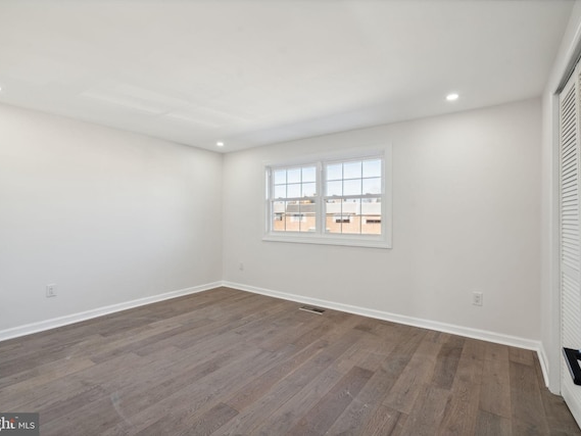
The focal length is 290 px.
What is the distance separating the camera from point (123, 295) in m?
3.97

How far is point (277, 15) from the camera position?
1.72 meters

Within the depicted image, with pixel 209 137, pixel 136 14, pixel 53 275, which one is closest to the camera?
pixel 136 14

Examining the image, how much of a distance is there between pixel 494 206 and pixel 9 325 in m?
5.15

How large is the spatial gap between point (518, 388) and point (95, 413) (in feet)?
9.66

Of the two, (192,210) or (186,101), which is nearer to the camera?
(186,101)

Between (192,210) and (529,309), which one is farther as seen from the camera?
(192,210)

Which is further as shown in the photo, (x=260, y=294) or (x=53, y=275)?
(x=260, y=294)

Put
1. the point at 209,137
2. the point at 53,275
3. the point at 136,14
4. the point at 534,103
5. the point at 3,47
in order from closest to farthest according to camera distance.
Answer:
the point at 136,14 → the point at 3,47 → the point at 534,103 → the point at 53,275 → the point at 209,137

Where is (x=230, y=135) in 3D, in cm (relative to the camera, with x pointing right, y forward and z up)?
(-86, 420, 118)

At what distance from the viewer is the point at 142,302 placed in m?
4.17

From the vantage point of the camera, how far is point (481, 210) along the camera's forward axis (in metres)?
3.02

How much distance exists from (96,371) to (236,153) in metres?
3.70

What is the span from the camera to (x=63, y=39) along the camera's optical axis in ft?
6.45

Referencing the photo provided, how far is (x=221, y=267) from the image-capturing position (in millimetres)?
5326

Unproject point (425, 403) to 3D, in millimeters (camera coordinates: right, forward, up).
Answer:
(916, 1967, -1261)

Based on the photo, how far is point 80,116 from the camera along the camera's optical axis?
11.3ft

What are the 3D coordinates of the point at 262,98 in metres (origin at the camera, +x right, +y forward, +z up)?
(-0.27, 2.91, 1.19)

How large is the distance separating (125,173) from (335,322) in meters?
3.38

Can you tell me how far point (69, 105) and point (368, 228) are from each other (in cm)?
365

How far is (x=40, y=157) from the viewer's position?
10.8 feet

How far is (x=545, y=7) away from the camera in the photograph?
1.60 m

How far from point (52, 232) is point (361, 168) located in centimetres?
380
